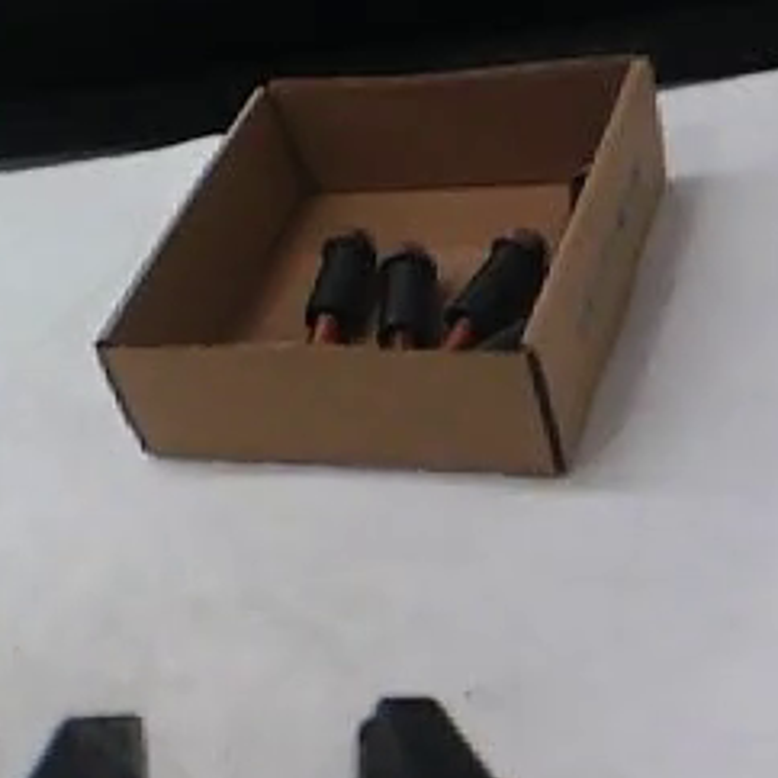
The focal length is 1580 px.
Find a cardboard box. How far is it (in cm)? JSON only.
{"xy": [445, 165], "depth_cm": 62.9}
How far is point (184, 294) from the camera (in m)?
0.582
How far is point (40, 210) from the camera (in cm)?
72.8
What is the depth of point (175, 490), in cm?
54.3
